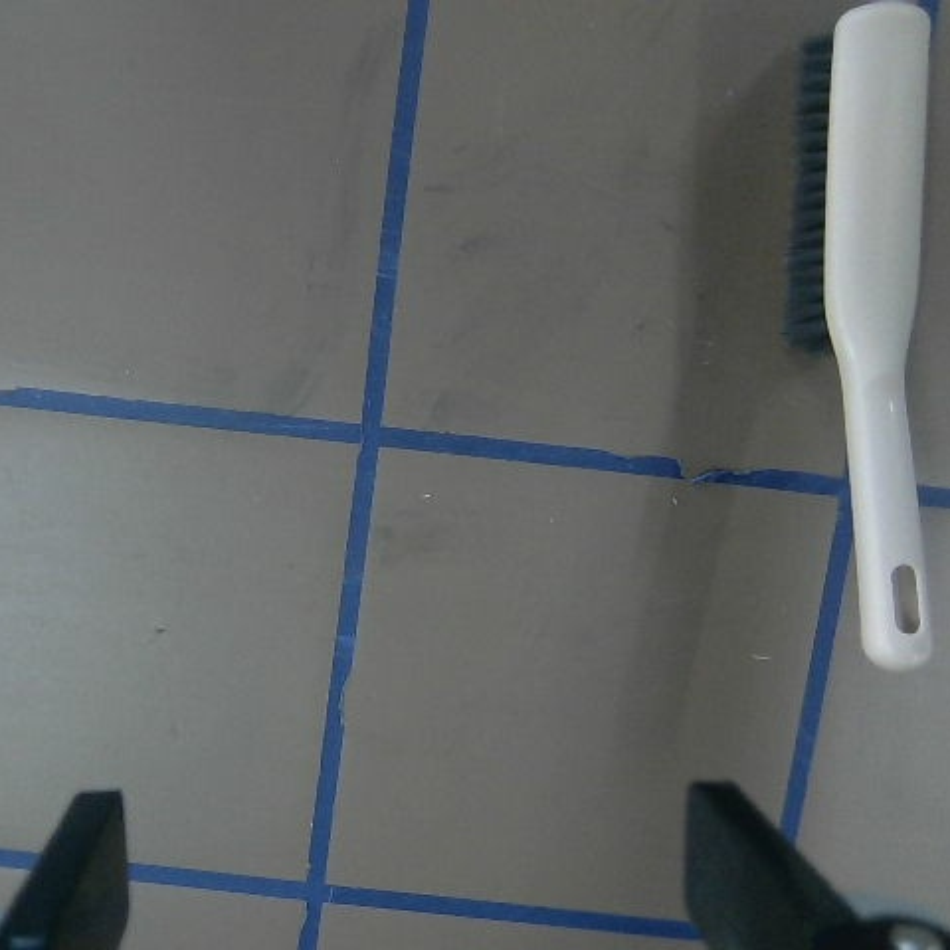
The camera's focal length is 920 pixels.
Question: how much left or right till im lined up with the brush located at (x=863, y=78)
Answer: Right by 20.9 cm.

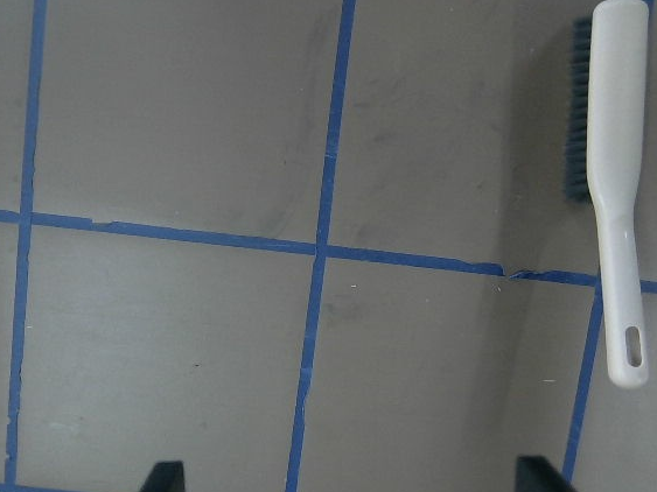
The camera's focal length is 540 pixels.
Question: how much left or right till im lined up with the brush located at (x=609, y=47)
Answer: Right by 20.3 cm.

